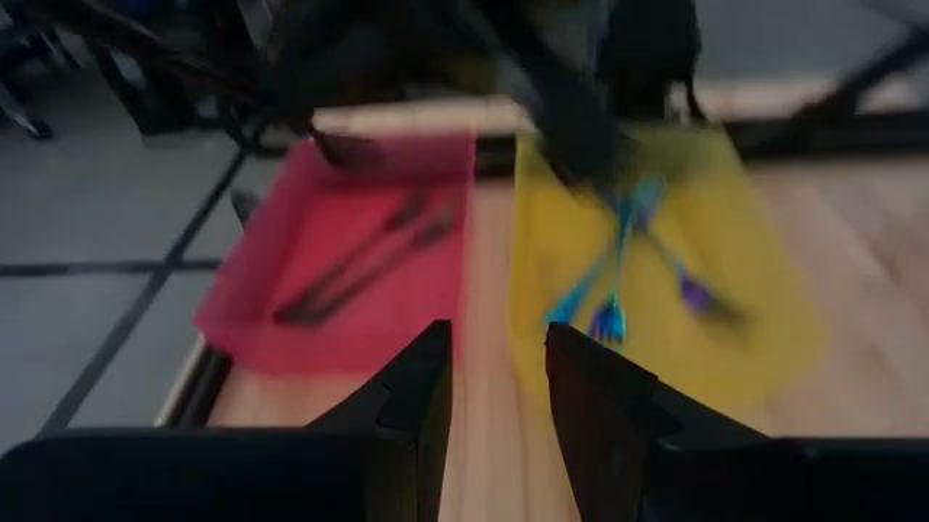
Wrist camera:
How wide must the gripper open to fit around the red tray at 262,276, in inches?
I'd put it at 7.7 inches.
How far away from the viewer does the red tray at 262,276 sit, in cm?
Its depth is about 39.9 centimetres.
